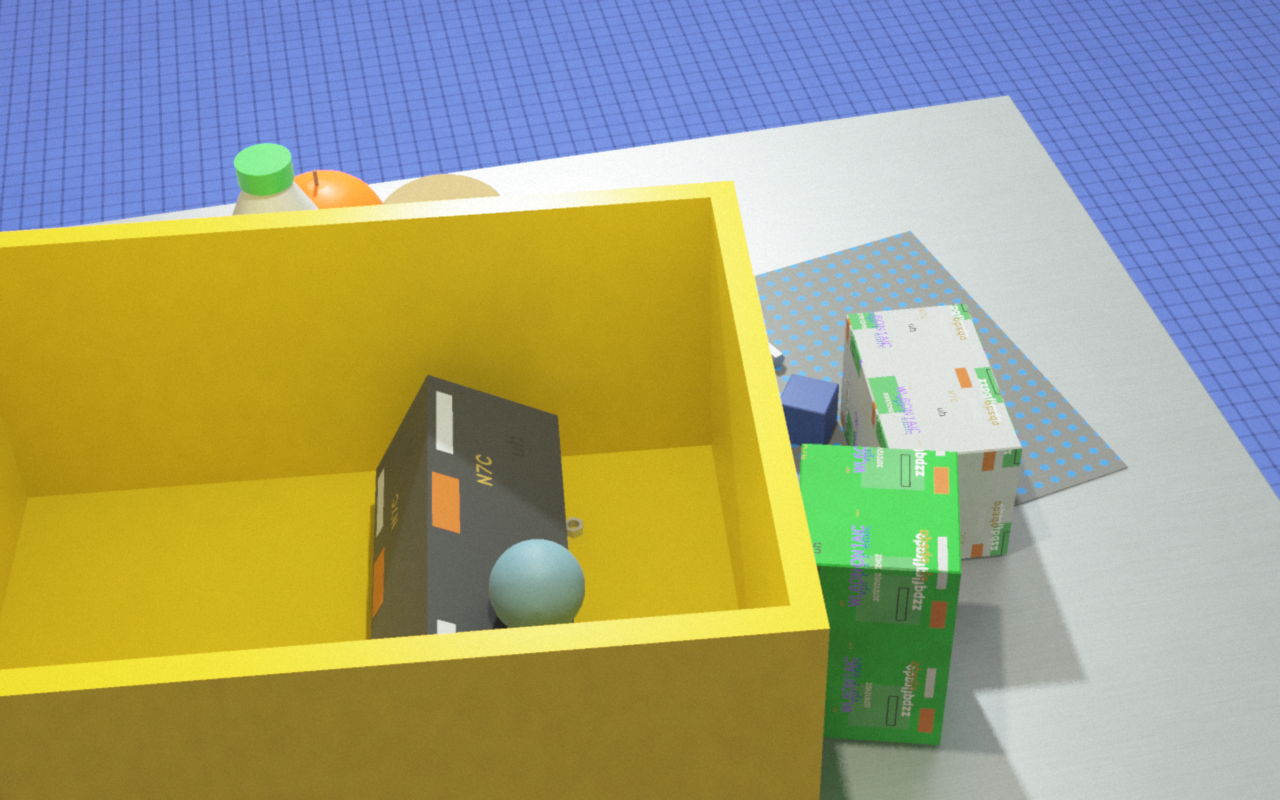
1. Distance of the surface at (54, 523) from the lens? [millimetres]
The surface at (54, 523) appears at a camera distance of 1009 millimeters.
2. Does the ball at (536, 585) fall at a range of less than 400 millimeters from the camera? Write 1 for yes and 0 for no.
0
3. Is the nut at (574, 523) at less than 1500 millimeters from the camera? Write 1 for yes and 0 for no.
1
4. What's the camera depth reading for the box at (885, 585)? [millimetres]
The estimated depth of the box at (885, 585) from the camera is 818 millimeters.
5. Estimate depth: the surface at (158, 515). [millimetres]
The surface at (158, 515) appears at a camera distance of 1011 millimeters.
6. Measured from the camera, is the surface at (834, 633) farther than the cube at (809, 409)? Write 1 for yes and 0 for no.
0
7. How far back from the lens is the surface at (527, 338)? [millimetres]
The distance between the lens and the surface at (527, 338) is 981 millimeters.
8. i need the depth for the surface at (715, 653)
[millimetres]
The depth at the surface at (715, 653) is 721 millimeters.
